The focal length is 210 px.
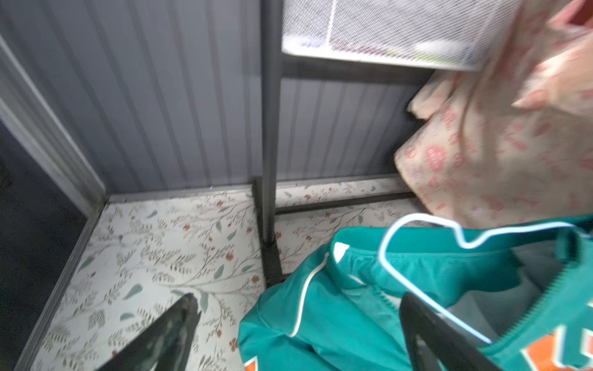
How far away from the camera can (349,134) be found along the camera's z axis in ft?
1.931

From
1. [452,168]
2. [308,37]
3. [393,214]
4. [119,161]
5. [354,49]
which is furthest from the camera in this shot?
[393,214]

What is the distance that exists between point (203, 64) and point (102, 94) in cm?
19.4

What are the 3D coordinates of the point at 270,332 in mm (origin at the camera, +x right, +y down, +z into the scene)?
(-30, 160, 240)

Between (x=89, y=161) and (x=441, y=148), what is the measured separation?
826mm

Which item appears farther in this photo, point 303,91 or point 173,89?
point 303,91

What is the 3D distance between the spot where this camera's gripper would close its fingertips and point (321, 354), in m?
0.173

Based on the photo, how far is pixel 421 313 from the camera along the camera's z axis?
0.259ft

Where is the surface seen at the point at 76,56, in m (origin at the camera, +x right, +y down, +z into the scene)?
(-0.363, -0.200, 0.342)

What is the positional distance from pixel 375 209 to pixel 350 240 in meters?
0.396

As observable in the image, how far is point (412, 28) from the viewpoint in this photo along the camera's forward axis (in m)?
0.339

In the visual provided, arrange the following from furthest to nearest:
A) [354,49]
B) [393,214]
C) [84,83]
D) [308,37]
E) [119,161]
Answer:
[393,214], [119,161], [84,83], [354,49], [308,37]

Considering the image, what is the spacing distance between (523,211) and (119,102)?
2.593 feet

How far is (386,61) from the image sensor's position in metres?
0.339

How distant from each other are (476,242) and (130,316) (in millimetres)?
527

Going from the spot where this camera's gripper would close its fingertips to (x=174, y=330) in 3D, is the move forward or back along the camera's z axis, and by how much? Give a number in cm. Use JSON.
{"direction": "back", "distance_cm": 1.7}

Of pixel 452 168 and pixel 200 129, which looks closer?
pixel 200 129

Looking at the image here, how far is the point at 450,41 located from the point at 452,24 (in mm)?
26

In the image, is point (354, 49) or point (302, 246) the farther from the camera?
point (302, 246)

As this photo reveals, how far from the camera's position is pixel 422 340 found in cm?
7.8

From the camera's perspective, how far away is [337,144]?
0.605 m

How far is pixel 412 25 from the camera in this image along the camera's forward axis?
33.5 centimetres

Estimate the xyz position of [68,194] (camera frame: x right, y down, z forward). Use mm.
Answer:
(-495, 19, 449)

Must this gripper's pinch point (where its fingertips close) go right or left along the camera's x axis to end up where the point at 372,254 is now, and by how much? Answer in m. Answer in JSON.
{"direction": "right", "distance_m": 0.088}

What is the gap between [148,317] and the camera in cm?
35.9

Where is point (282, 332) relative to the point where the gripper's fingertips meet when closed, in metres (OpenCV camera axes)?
(-0.015, 0.104, 0.138)

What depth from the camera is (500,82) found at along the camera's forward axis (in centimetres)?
40.0
